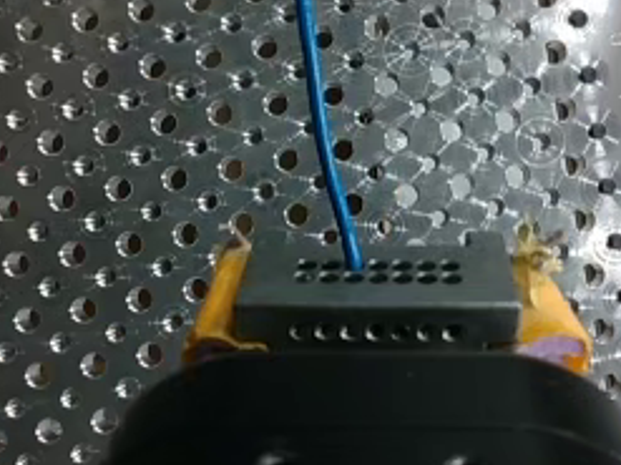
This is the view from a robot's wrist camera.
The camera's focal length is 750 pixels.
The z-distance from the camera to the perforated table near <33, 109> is 11 inches.
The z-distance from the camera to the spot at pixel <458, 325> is 4 inches.
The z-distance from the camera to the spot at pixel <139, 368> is 11 inches.
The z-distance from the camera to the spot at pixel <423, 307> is 4 inches.
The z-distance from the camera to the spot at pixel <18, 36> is 11 inches.
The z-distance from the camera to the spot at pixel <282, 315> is 4 inches.
